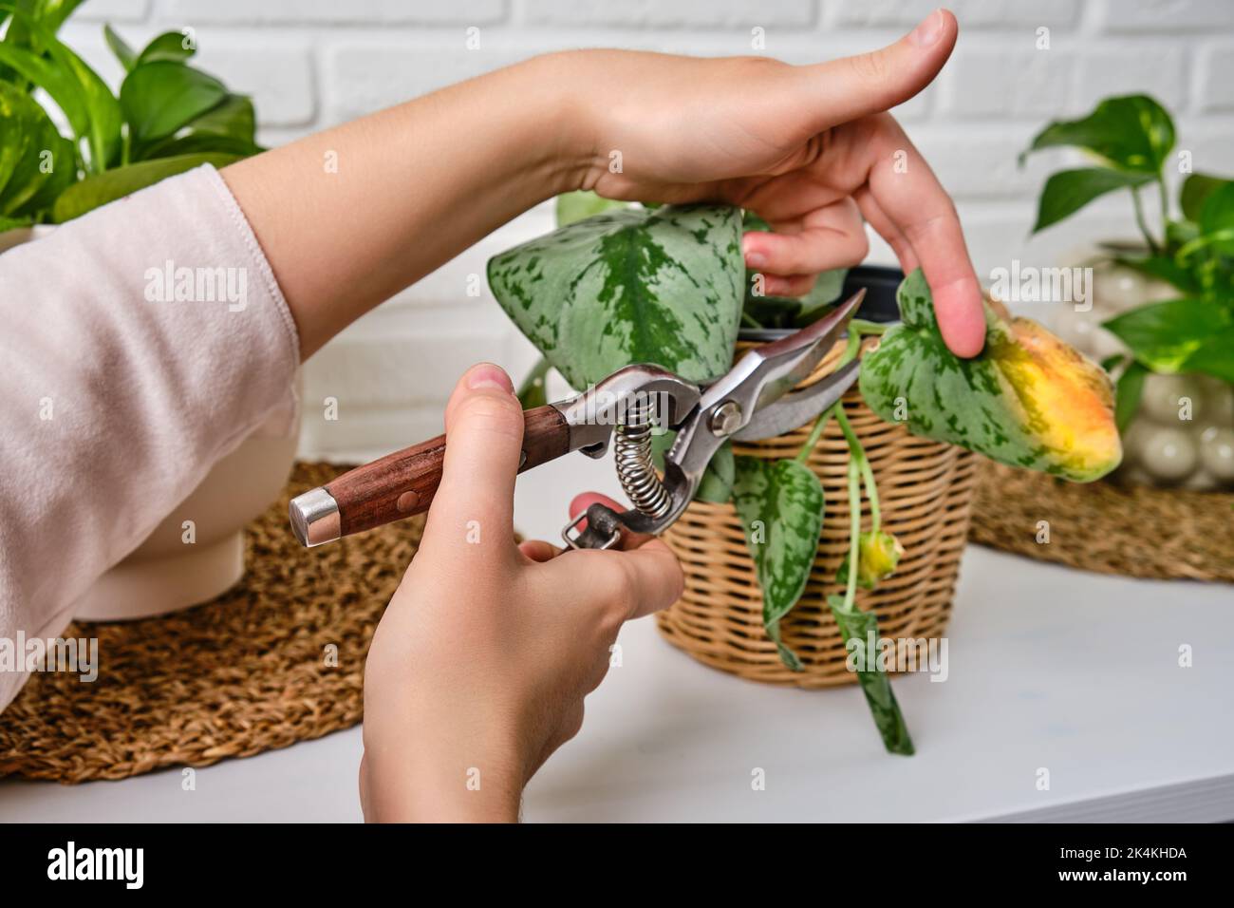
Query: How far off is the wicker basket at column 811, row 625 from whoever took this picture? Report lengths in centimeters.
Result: 64.6cm
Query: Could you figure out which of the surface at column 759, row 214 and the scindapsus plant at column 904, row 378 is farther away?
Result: the surface at column 759, row 214
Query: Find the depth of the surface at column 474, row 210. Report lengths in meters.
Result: 0.658m
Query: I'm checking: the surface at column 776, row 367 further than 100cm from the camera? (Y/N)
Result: N
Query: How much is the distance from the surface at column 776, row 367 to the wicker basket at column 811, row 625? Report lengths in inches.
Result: 4.5in
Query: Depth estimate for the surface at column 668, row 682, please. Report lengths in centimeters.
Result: 67.5cm
